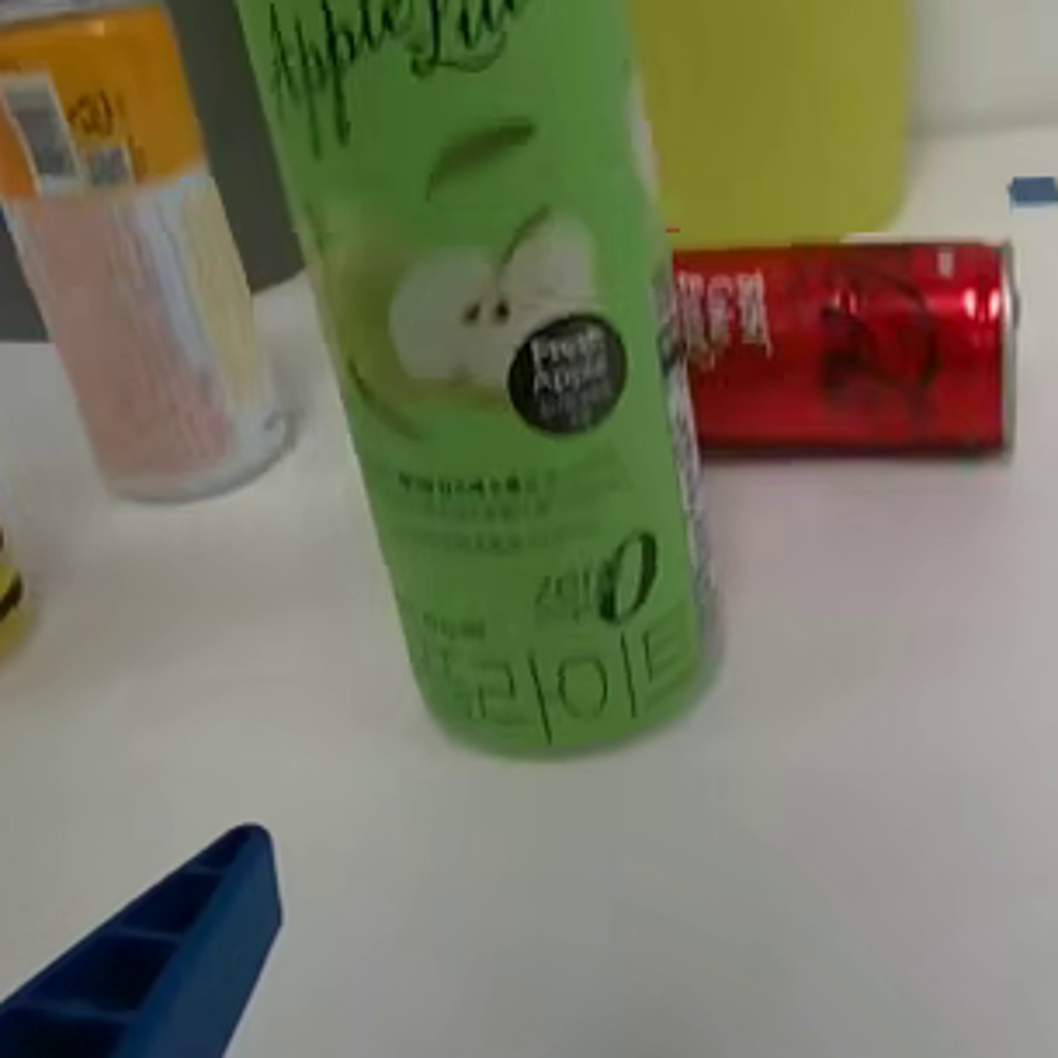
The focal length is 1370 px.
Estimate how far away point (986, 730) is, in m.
0.259
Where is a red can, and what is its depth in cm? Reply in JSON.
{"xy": [830, 352], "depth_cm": 33.7}
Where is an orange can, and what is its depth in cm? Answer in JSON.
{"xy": [91, 133], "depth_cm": 33.5}
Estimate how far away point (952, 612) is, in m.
0.295
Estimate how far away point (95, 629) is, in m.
0.327
